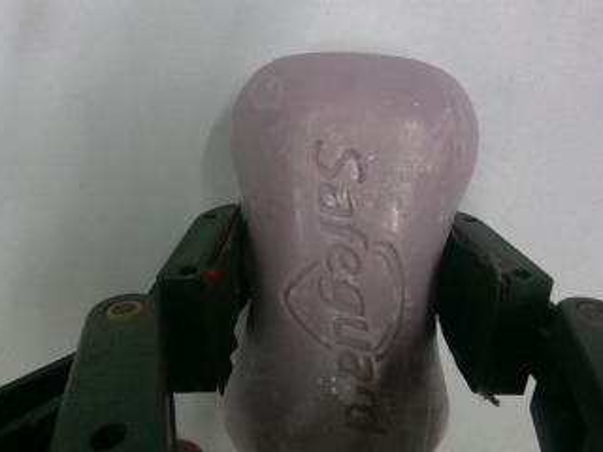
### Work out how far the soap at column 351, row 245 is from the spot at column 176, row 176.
2.1 in

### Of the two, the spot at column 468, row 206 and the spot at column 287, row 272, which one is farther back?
the spot at column 468, row 206

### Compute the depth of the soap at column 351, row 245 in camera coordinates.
2.9 in

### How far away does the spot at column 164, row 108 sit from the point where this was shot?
4.0 in

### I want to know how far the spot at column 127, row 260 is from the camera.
4.2 in

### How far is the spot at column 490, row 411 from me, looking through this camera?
4.5 in

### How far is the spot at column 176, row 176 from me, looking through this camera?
4.1 in

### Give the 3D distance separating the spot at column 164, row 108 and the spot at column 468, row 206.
3.2 in

